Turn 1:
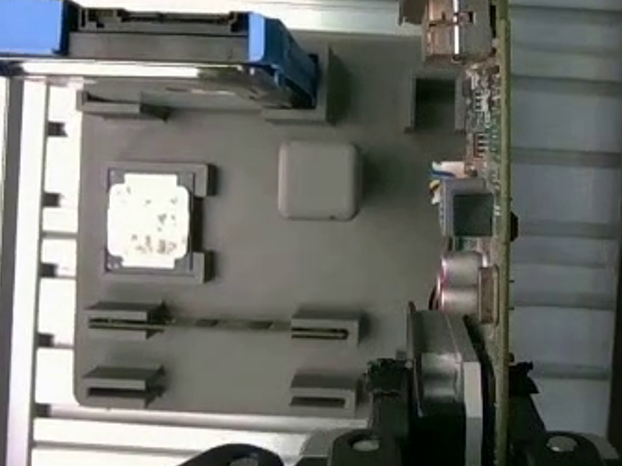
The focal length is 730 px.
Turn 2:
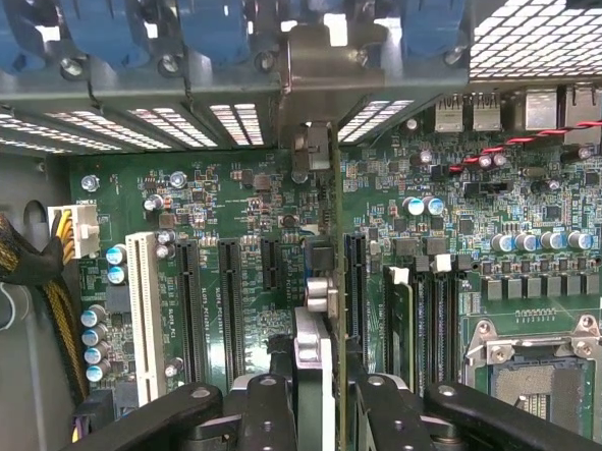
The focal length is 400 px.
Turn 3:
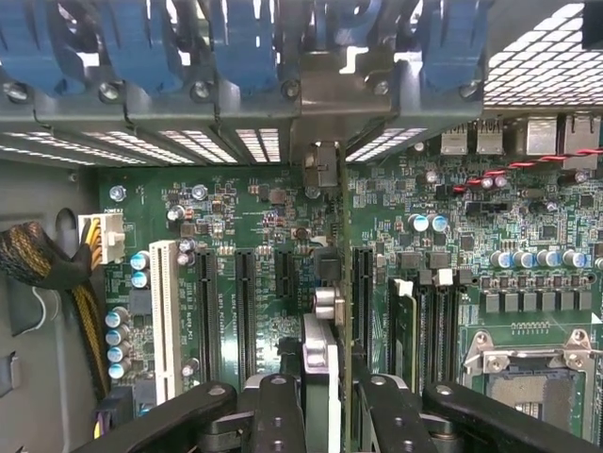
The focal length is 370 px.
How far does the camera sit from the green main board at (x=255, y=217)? about 19.5 cm
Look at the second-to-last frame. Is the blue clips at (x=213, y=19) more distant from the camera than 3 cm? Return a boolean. true
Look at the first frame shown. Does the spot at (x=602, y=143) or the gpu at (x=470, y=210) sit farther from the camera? the spot at (x=602, y=143)
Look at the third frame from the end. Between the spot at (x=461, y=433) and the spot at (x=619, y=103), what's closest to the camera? the spot at (x=461, y=433)
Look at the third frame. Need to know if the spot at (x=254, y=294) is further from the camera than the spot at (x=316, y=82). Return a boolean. true
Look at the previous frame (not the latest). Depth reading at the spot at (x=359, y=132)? about 15.8 cm
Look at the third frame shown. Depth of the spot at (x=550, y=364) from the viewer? about 20.5 cm
